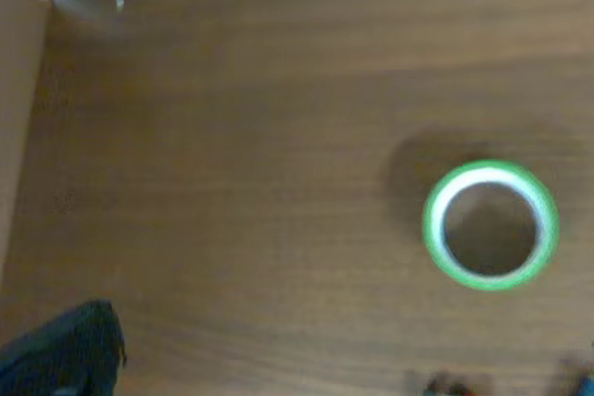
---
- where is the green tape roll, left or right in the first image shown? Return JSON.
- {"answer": "right"}
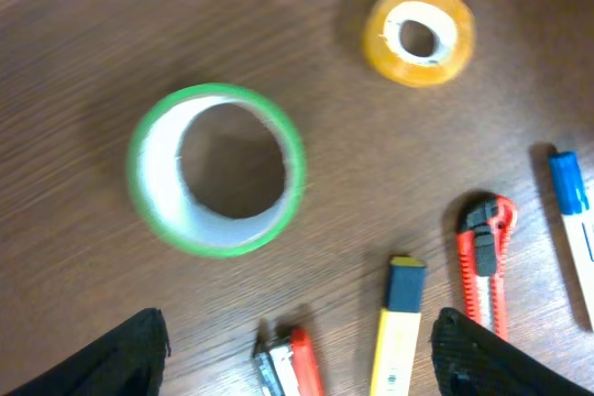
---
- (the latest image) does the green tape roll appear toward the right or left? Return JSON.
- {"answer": "left"}
